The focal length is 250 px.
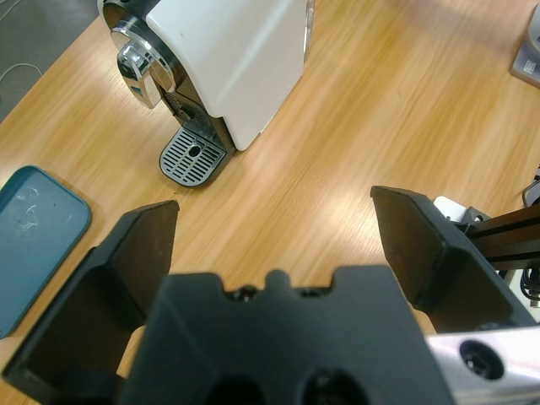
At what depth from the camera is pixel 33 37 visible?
1509mm

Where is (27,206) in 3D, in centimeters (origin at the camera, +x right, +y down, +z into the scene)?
(-39.3, -2.0, 38.8)

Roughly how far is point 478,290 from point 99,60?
617mm

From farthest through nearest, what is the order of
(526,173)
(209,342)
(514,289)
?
(526,173), (514,289), (209,342)

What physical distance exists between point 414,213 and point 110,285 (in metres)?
0.10

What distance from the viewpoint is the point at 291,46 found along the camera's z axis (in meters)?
0.33

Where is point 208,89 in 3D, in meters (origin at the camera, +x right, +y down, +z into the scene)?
(-0.065, -0.126, 0.245)

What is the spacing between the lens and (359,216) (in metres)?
0.36

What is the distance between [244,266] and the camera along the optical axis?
35.1 centimetres

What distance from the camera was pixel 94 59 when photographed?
450 mm

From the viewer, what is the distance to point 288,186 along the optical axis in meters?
0.37

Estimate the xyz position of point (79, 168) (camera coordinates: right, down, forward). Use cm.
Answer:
(-31.5, -8.1, 40.1)

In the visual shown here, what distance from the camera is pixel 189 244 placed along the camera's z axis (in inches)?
14.28

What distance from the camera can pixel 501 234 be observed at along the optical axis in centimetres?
24.0

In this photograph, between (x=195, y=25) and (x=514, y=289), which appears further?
(x=514, y=289)

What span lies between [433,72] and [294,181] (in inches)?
11.45

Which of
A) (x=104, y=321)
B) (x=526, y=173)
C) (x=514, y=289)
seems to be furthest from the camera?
(x=526, y=173)

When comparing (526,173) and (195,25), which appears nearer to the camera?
(195,25)

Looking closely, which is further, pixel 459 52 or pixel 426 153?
pixel 459 52

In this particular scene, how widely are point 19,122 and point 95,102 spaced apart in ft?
0.48

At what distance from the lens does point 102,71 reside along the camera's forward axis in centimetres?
44.3

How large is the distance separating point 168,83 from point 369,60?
0.34 metres

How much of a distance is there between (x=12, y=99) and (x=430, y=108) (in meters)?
2.12
